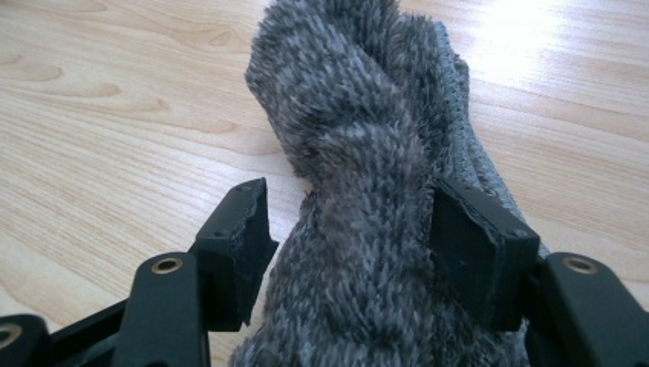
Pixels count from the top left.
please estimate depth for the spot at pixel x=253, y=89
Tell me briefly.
Roughly 12.2 centimetres.
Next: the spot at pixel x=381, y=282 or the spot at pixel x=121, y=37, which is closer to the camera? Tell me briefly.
the spot at pixel x=381, y=282
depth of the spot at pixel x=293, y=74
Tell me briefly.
9.8 centimetres, roughly.
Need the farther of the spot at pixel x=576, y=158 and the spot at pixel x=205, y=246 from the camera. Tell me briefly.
The spot at pixel x=576, y=158, it's more distant.
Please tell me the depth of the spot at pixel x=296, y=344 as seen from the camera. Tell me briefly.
Somewhere near 8.1 centimetres.
